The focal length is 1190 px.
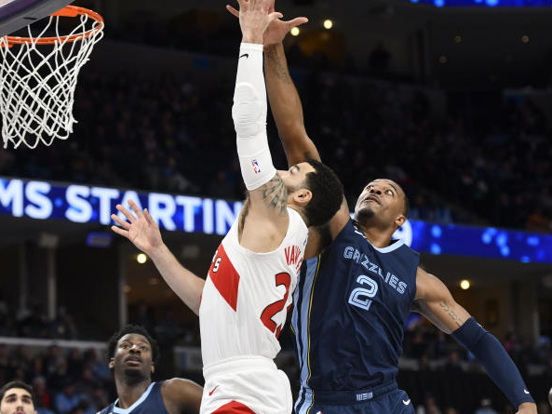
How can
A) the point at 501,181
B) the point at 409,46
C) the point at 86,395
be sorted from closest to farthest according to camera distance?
1. the point at 86,395
2. the point at 501,181
3. the point at 409,46

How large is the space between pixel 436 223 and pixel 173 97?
5.68 m

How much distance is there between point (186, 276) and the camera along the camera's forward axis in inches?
195

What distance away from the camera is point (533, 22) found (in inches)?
1143

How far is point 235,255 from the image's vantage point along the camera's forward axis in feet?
14.6

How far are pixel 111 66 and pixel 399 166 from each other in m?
6.25

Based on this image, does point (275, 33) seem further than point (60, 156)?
No

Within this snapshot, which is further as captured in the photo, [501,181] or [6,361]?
[501,181]

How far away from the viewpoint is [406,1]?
85.7 feet

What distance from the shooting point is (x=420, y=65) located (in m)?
29.3

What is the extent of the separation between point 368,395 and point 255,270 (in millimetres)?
1006

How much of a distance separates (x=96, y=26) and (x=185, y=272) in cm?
330

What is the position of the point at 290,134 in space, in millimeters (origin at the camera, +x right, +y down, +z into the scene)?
(67, -325, 5306)

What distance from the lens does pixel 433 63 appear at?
30.8 meters

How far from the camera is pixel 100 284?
22361 mm

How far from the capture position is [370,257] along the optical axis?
5.31 metres

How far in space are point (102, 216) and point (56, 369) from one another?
3.15m

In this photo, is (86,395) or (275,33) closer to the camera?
(275,33)

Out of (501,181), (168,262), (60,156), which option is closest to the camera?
(168,262)

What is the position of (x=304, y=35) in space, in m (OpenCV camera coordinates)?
(0.71, -4.21, 29.23)

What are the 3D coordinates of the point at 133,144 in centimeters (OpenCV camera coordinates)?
(-251, -110, 2091)

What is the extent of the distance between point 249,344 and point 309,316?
784 mm

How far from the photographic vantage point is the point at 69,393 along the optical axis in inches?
611
